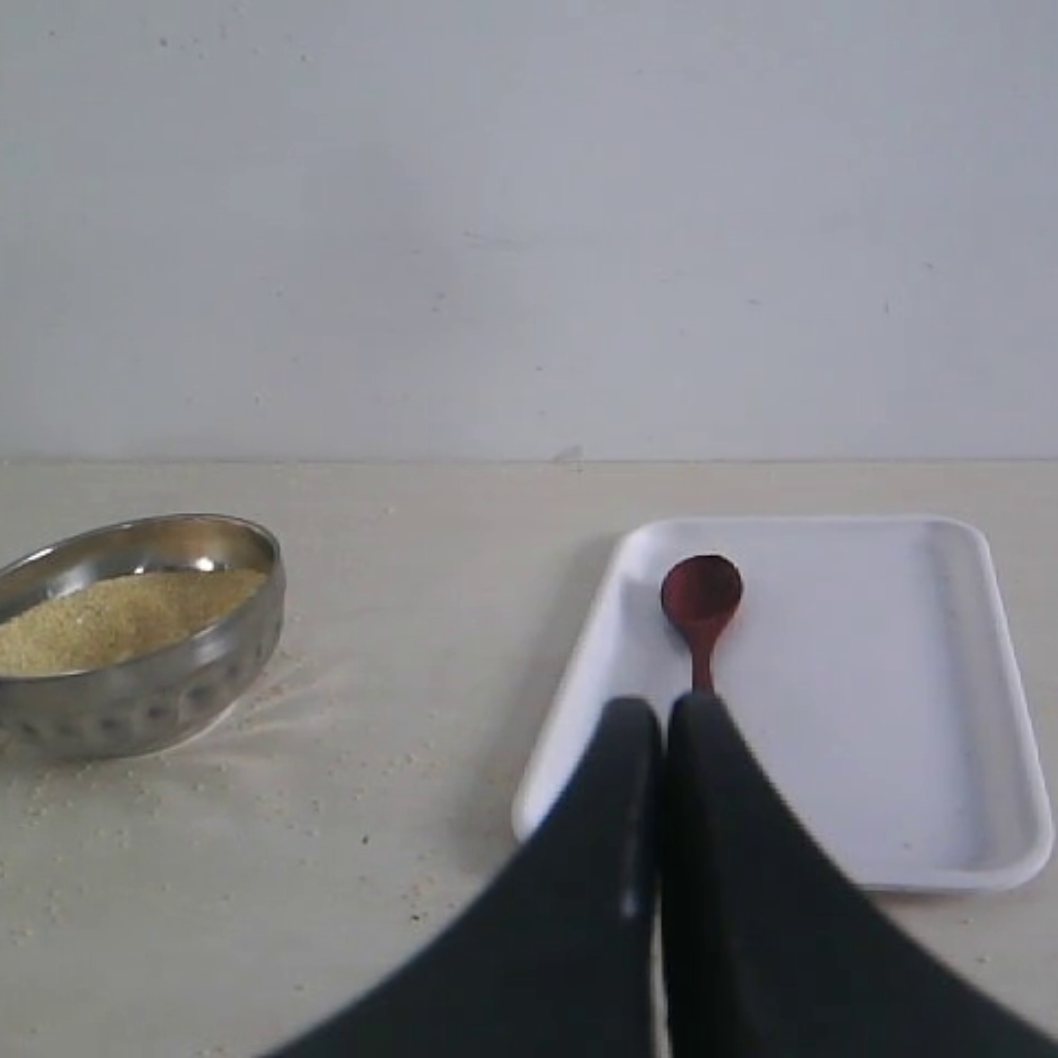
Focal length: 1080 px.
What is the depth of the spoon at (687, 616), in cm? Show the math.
Actual size: about 3.2 cm
Opposite edges: (661, 609), (724, 628)
Size in the image = sqrt((724 - 661)^2 + (628 - 609)^2) = 66 px
Depth = focal length * actual size / size in the image = 1080 * 3.2 / 66 = 52.4 cm
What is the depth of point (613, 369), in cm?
68.8
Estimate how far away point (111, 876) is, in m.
0.415
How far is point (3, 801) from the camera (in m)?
0.459
